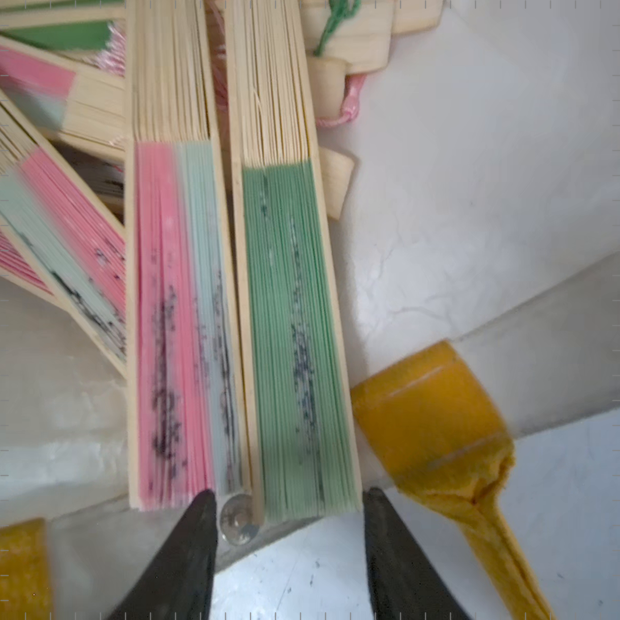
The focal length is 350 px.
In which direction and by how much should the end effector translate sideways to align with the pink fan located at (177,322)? left by 3.5 cm
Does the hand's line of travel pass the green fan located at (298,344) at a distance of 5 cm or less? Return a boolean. true
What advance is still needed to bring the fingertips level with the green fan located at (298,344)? 3.1 cm
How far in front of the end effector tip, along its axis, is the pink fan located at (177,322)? 3.0 cm
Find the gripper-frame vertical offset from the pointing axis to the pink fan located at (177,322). up by 3.8 cm
